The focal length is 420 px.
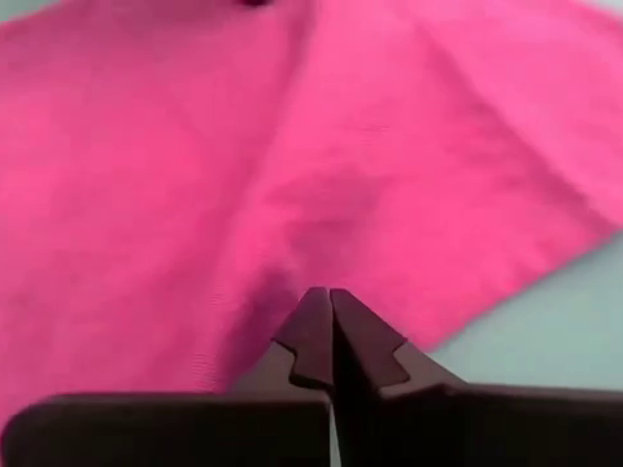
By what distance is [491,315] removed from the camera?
0.146 metres

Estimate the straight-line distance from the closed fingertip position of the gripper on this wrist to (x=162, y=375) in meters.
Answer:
0.058

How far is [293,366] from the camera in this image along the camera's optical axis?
0.213 ft

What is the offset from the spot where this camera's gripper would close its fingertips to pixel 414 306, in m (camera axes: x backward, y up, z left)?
(-0.037, -0.006, -0.032)

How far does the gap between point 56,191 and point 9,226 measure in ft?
0.068

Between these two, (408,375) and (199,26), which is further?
(199,26)

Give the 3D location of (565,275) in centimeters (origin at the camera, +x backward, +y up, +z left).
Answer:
(-15.7, -1.5, -9.1)

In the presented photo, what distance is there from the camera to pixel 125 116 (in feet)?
0.586

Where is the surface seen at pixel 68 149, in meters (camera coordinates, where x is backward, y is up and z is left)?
(-0.167, 0.035, 0.101)

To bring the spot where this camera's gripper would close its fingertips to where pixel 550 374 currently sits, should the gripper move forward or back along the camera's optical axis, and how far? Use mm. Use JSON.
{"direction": "forward", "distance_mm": 28}

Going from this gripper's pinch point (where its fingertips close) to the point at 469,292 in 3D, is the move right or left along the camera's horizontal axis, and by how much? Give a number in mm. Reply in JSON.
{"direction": "right", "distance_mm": 52}

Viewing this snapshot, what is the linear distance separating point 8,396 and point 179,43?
0.164 meters

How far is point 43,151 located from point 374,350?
0.533 feet

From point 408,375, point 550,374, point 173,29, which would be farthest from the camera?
point 173,29

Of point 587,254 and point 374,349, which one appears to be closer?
point 374,349

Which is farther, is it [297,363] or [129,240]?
[129,240]

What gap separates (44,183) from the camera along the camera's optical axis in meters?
0.158

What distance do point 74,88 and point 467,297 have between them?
186 mm

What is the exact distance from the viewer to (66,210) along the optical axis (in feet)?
0.502

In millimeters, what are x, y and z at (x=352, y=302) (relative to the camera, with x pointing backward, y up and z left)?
(-94, -15, -9)

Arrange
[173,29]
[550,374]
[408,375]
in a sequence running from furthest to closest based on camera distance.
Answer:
[173,29] → [550,374] → [408,375]

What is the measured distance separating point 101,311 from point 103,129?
83 mm

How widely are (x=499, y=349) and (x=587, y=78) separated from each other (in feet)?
0.477

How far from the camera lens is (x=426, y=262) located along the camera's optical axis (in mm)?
156

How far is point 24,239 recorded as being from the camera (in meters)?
0.146

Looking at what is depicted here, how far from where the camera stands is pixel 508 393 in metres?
0.037

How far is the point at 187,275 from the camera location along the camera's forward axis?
0.479ft
